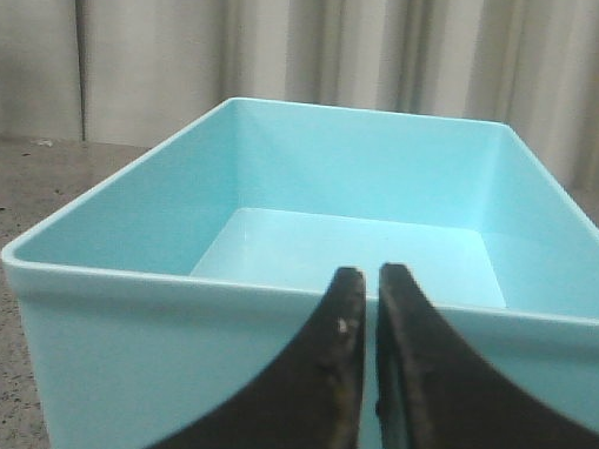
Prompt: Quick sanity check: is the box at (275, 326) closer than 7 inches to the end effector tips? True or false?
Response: True

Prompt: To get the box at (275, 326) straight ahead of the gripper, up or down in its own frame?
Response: Down

